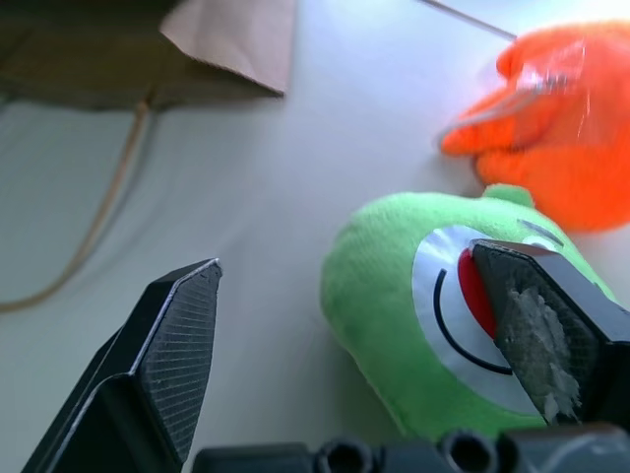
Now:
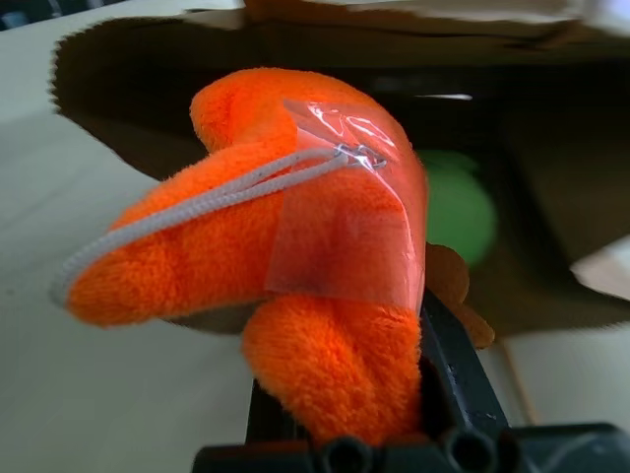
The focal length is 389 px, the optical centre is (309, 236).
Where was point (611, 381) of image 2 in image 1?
[298, 108]
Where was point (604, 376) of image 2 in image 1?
[293, 105]
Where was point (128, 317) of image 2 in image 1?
on the gripper
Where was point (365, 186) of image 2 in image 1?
moved
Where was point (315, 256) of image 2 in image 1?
moved
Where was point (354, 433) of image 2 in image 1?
on the gripper
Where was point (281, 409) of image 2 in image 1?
on the gripper
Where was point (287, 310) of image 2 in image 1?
moved
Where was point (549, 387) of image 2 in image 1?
[248, 120]
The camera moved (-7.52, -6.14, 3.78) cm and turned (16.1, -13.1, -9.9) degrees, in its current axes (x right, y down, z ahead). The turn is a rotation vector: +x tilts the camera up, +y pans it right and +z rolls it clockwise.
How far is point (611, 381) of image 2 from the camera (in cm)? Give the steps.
In image 1: (298, 108)
Lens distortion: small
With the camera's turn undone = (298, 108) rotated by (-16.1, 13.1, 9.9) degrees = (399, 228)
Parallax in x = 399 - 611 = -212 px
Pixels from centre = 399 - 309 = 90 px
Depth = (focal length * move right - pixels from centre * move ahead) / parallax = (389 * (-7.52) - 90 * 3.78) / (-212) = (-2925.28 - 340.2) / (-212) = -3265.48 / (-212) = 15.4 cm
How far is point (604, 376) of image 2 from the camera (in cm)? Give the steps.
In image 1: (293, 105)
Lens distortion: small
With the camera's turn undone = (293, 105) rotated by (-16.1, 13.1, 9.9) degrees = (394, 224)
Parallax in x = 394 - 604 = -210 px
Pixels from centre = 394 - 309 = 85 px
Depth = (focal length * move right - pixels from centre * move ahead) / parallax = (389 * (-7.52) - 85 * 3.78) / (-210) = (-2925.28 - 321.3) / (-210) = -3246.58 / (-210) = 15.5 cm
